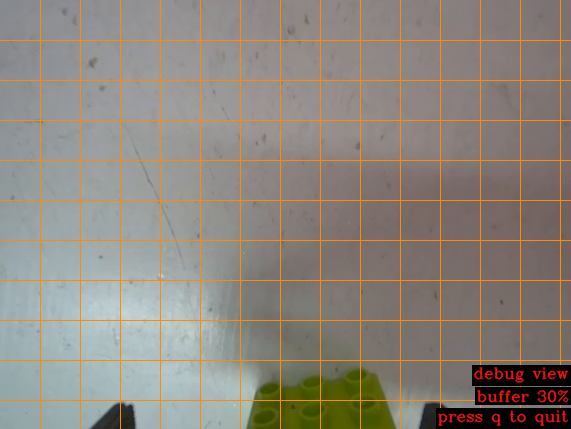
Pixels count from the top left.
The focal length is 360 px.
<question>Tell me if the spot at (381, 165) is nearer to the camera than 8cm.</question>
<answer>no</answer>
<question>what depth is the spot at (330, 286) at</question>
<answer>13.3cm</answer>
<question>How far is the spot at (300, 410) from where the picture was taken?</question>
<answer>11.5cm</answer>
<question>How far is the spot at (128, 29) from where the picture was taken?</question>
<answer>12.9cm</answer>
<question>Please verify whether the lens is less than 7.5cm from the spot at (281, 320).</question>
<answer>no</answer>
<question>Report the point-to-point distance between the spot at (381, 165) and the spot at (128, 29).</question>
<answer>10.3cm</answer>
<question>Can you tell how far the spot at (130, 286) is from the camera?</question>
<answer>13.8cm</answer>
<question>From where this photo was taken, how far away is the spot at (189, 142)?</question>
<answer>13.1cm</answer>
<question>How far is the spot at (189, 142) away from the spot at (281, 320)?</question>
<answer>7.2cm</answer>
